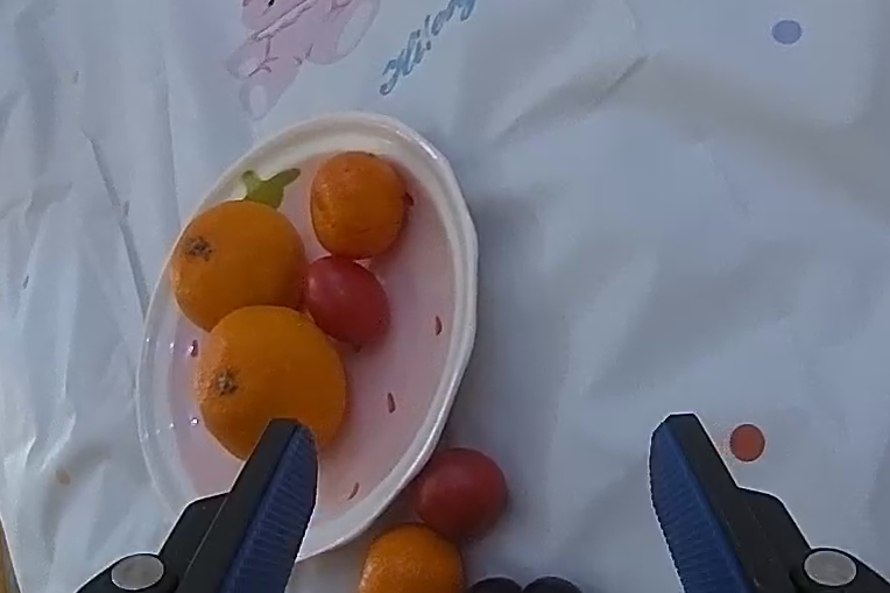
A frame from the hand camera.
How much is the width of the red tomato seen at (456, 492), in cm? approximately 3.0 centimetres
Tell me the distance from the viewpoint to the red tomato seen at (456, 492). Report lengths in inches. approximately 8.9 inches
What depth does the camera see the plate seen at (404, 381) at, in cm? approximately 27.6 centimetres
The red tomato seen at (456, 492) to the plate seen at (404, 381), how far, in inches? approximately 2.4 inches
